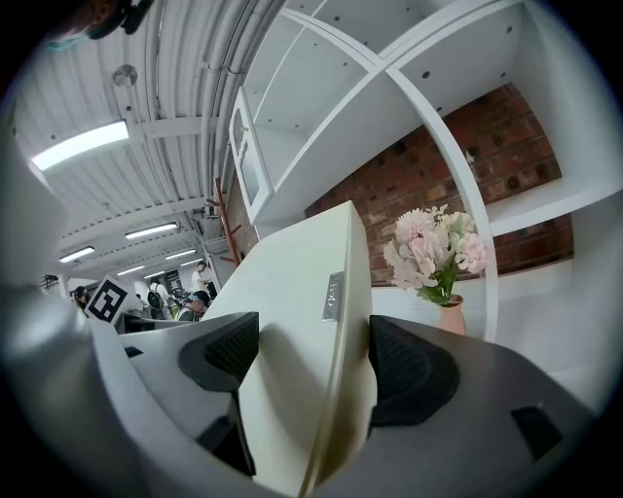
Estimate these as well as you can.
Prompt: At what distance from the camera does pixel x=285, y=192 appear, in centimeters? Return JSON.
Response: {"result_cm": 46.6}

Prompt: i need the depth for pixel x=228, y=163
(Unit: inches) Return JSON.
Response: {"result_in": 68.9}

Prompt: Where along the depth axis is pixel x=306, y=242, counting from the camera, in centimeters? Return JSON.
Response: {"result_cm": 13.6}

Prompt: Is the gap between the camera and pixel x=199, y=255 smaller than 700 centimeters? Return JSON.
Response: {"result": true}

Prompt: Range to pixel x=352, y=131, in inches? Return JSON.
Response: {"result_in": 10.4}

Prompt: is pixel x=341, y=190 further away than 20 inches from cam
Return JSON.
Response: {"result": true}

